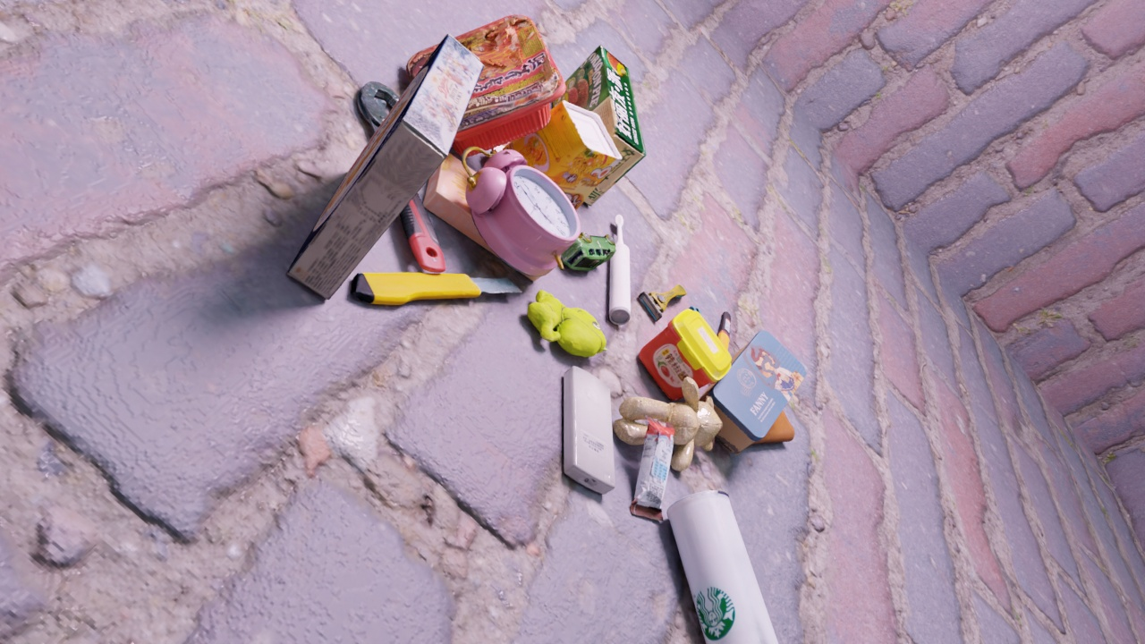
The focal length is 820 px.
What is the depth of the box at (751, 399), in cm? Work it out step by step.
Endpoints: (757, 332), (756, 444)
Real size: about 14.2 cm
Apparent size = sqrt((757 - 756)^2 + (444 - 332)^2) = 112 px
Distance = focal length * real size / apparent size = 820 * 14.2 / 112 = 104.0 cm
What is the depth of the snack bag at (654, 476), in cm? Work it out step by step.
Endpoints: (660, 422), (645, 519)
Real size: about 10.1 cm
Apparent size = sqrt((660 - 645)^2 + (519 - 422)^2) = 98 px
Distance = focal length * real size / apparent size = 820 * 10.1 / 98 = 84.5 cm
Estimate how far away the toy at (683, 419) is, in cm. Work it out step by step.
Endpoints: (620, 440), (695, 382)
Real size: about 10.7 cm
Apparent size = sqrt((695 - 620)^2 + (440 - 382)^2) = 95 px
Distance = focal length * real size / apparent size = 820 * 10.7 / 95 = 92.4 cm
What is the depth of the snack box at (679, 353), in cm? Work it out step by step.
Endpoints: (658, 386), (730, 316)
Real size: about 12.2 cm
Apparent size = sqrt((730 - 658)^2 + (386 - 316)^2) = 100 px
Distance = focal length * real size / apparent size = 820 * 12.2 / 100 = 100.0 cm
